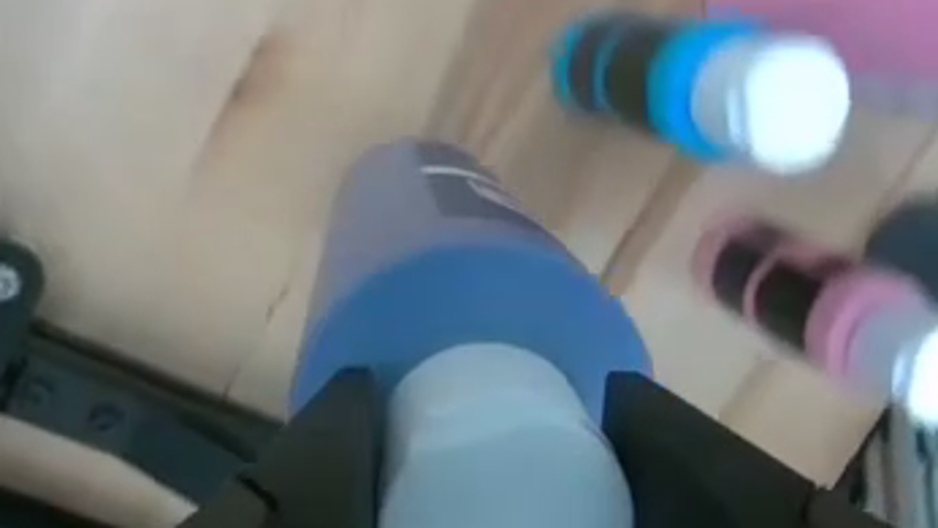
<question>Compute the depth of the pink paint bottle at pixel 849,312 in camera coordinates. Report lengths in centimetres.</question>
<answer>The pink paint bottle at pixel 849,312 sits about 23.3 cm away.</answer>
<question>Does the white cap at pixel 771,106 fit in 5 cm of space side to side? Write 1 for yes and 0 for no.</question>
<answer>1</answer>
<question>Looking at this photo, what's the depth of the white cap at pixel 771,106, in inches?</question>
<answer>Around 7.3 in.</answer>
